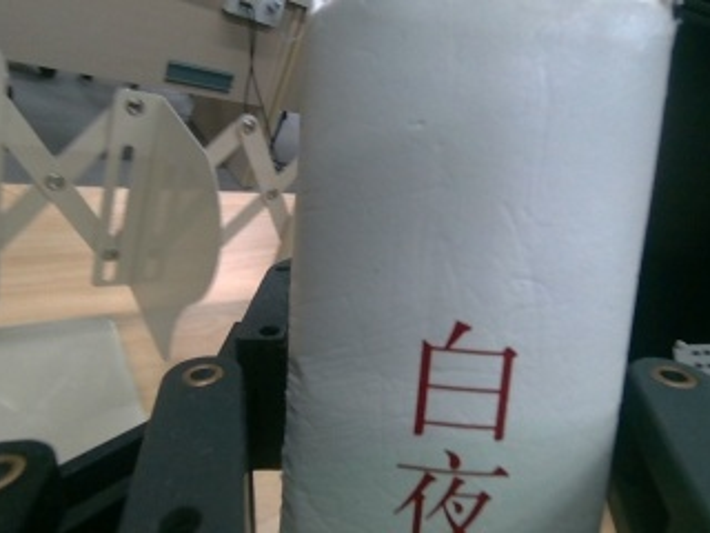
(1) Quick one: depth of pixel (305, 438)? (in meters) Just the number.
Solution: 0.067
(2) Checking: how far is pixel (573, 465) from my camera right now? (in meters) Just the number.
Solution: 0.065
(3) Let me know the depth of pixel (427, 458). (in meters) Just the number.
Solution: 0.064
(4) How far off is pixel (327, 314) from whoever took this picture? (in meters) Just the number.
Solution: 0.063
